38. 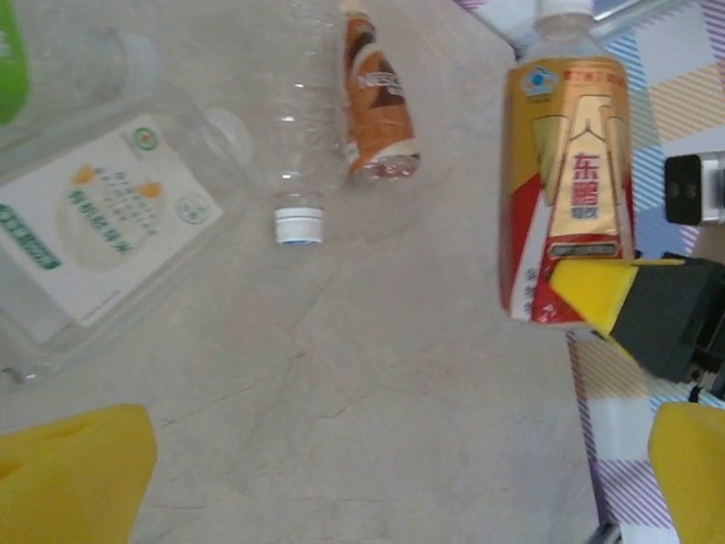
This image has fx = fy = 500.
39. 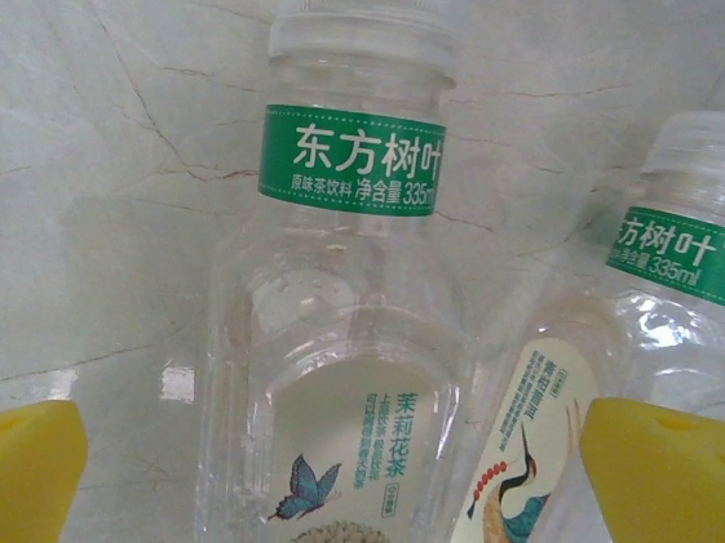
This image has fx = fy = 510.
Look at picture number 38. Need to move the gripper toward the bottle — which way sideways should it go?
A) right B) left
A
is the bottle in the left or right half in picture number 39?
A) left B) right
B
